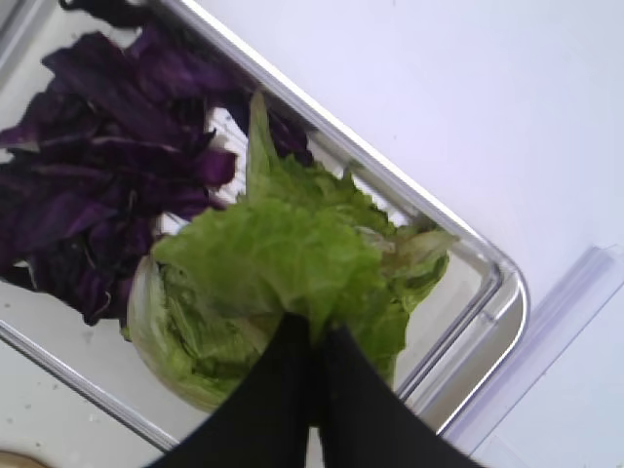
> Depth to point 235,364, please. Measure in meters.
0.212 m
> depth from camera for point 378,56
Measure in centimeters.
21.1 cm
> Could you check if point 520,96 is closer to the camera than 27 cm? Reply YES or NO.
YES
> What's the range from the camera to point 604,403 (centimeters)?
23.8 cm
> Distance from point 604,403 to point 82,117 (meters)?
0.274 m
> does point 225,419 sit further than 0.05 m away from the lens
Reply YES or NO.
YES
